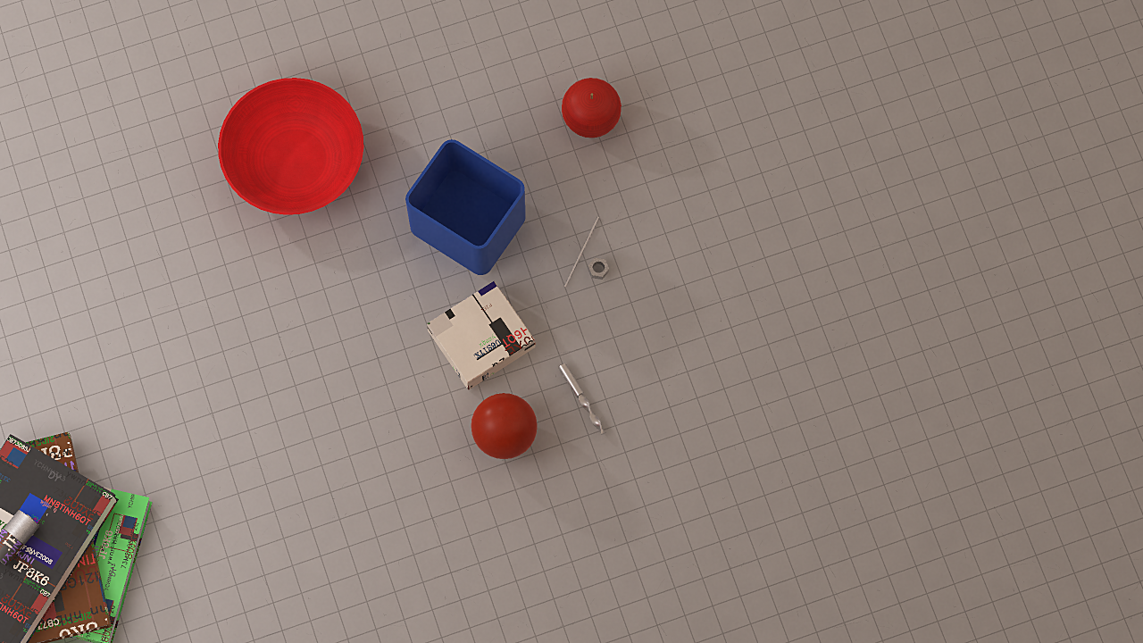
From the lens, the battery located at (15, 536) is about 2.51m away.
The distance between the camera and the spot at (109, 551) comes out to 2.57m.
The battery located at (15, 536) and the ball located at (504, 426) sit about 0.49m from each other.
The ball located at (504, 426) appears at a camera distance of 2.56m.
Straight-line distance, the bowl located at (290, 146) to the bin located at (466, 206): 0.20m.
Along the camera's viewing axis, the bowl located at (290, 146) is 2.71m out.
